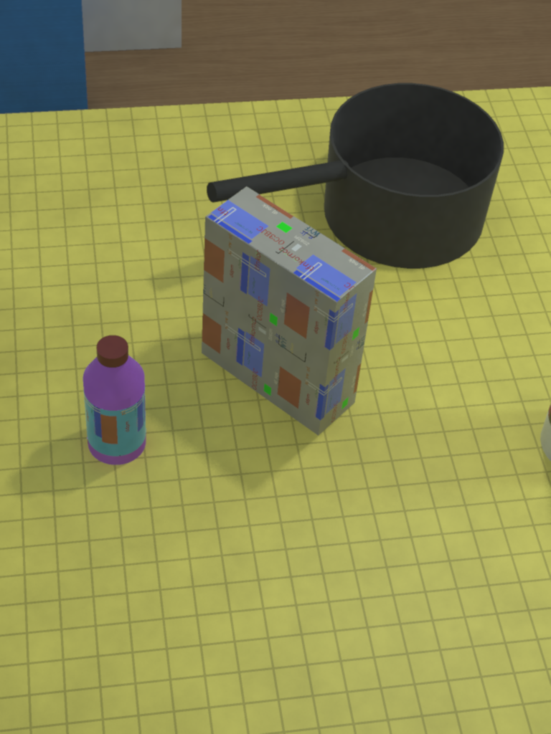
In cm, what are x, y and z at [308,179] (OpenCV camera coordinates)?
(3.6, -20.6, 150.3)

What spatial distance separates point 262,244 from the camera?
4.296 ft

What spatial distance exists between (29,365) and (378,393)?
1.227 ft

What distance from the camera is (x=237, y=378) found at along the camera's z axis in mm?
1464

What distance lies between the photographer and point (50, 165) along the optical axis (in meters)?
1.667

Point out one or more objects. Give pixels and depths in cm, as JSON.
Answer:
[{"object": "pot", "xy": [403, 158], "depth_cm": 170.8}, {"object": "box", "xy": [284, 308], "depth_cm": 132.9}]

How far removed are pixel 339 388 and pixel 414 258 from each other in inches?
9.91

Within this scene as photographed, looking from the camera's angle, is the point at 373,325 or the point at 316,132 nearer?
the point at 373,325

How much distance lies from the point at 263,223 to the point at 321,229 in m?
0.302

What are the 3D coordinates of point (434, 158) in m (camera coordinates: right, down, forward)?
(0.197, -0.259, 1.697)

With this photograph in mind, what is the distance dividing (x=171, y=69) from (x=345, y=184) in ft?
4.869

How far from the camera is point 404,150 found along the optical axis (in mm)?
1700

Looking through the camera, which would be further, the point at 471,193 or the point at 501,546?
the point at 471,193

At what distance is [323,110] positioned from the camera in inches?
69.57

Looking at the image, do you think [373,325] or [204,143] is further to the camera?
[204,143]

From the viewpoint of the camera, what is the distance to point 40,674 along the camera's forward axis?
122.6 cm

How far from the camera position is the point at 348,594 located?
4.261ft

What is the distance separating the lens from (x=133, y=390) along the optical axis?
4.294 ft
